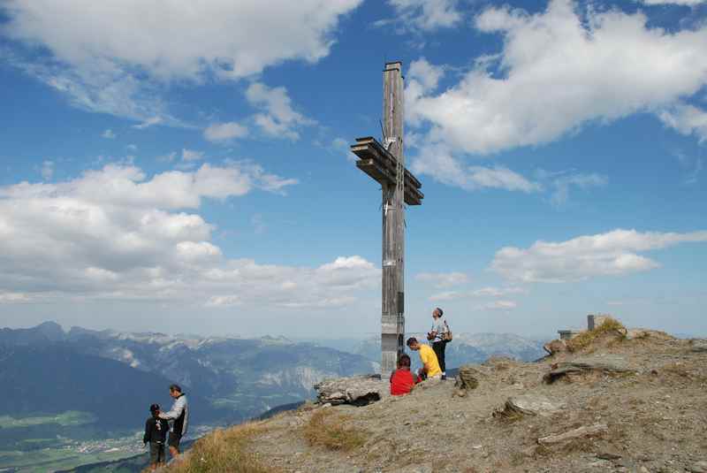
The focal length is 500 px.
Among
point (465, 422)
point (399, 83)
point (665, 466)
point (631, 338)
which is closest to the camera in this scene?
point (665, 466)

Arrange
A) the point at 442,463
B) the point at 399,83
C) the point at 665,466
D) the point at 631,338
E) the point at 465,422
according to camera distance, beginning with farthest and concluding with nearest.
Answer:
the point at 399,83 → the point at 631,338 → the point at 465,422 → the point at 442,463 → the point at 665,466

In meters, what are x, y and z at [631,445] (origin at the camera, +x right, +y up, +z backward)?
(4.13, -3.10, -7.46)

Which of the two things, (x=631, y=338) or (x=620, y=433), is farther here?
(x=631, y=338)

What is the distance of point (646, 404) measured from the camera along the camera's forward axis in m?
8.95

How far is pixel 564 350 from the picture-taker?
1492 centimetres

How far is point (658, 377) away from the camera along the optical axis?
411 inches

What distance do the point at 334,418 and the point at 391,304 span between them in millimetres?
4941

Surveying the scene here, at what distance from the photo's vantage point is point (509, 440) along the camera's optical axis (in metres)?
8.63

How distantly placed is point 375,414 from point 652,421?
6043mm

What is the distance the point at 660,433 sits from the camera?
769cm

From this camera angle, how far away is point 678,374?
34.1 ft

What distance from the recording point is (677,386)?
988 centimetres

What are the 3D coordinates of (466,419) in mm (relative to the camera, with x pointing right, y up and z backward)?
(2311, -3751, -10305)

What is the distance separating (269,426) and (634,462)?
9.33m

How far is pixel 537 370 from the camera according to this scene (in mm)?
13352

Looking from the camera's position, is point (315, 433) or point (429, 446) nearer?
point (429, 446)

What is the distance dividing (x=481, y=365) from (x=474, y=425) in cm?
430

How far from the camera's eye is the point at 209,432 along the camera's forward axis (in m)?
12.9

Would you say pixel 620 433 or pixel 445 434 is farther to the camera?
pixel 445 434

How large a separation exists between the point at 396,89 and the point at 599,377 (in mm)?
11070

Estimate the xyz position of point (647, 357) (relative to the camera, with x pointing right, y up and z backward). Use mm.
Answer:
(7090, -2921, -12125)

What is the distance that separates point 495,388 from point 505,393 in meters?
0.59
